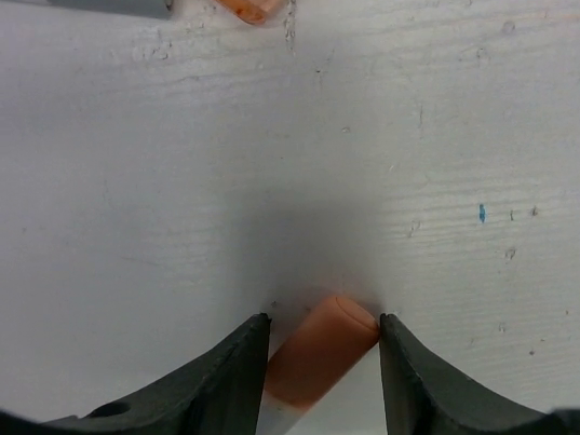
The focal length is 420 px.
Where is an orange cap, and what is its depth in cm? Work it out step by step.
Location: (339, 331)
Endpoints: (274, 396), (362, 308)
Apparent size = √((362 − 274)² + (396 − 308)²) = 124 px
Real size ≈ 4.3 cm
Distance from the camera = focal length × real size ÷ apparent size = 420 × 4.3 ÷ 124 = 14.6 cm
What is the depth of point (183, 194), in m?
0.13
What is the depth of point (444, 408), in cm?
6.9
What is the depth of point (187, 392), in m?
0.08
